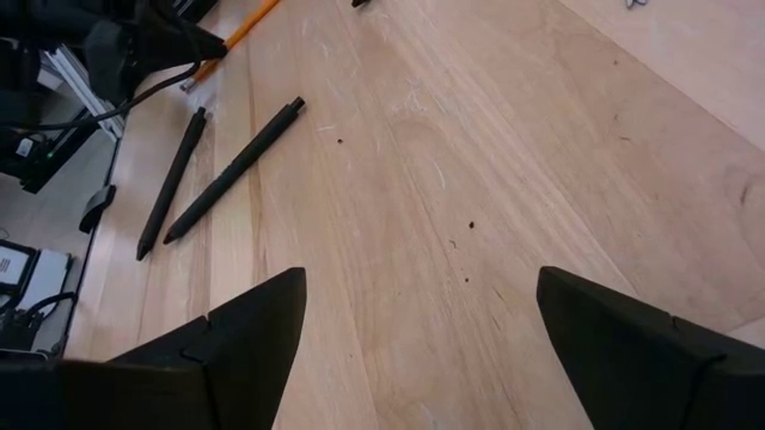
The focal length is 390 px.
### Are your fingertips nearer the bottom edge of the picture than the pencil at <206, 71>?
yes

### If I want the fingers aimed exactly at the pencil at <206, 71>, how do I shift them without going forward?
left by 7.9 inches, up by 2.3 inches

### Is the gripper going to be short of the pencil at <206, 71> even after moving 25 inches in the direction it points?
no

